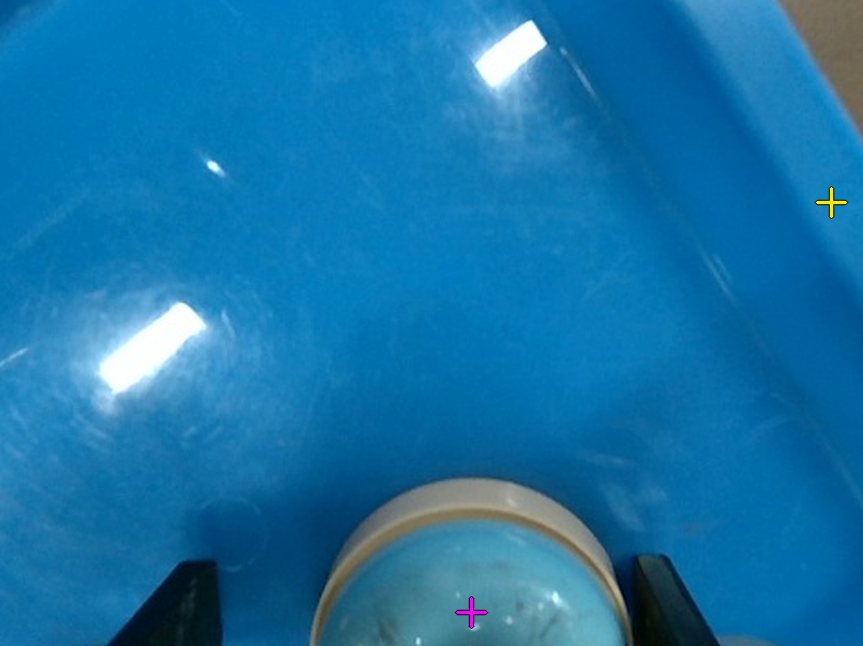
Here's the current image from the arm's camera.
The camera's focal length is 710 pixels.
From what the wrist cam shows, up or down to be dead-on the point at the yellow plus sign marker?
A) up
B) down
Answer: A) up
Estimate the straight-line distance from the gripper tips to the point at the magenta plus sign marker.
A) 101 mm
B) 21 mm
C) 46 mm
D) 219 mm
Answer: C) 46 mm
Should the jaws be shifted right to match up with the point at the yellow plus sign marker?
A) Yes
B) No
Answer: A) Yes
